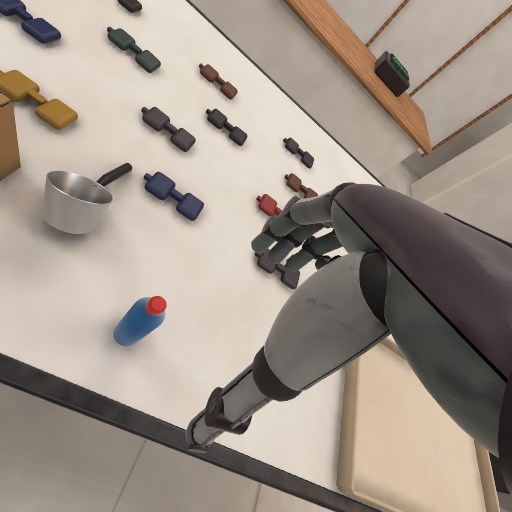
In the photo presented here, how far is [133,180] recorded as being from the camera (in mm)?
686

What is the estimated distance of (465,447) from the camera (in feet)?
3.22

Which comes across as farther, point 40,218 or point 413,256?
point 40,218

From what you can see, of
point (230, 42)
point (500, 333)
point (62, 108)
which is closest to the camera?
point (500, 333)

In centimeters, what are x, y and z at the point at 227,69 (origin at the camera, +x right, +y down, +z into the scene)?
(-11.9, -77.9, 114.8)

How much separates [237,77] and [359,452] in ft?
4.57

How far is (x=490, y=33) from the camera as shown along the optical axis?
3.03 meters

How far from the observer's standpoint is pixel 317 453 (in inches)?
26.09

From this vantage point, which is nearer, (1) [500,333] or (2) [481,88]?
(1) [500,333]

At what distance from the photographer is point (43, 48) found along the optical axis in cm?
69.6

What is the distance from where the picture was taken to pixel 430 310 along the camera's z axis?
0.06 metres

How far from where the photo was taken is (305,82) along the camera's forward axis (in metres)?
2.52

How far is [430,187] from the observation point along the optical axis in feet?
12.40

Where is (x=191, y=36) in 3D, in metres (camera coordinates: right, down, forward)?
(-0.258, -0.876, 1.097)

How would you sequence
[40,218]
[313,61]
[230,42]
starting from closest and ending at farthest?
[40,218] → [230,42] → [313,61]

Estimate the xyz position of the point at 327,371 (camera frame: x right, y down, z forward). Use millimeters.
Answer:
(24, 38, 92)

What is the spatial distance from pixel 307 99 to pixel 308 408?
271.5 centimetres

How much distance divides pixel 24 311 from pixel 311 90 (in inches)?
110.41

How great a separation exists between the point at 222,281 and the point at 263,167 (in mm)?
505

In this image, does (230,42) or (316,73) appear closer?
(230,42)

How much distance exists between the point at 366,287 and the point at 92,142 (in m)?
0.78

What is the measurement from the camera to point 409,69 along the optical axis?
136.24 inches

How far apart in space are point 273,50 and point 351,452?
2.87 meters
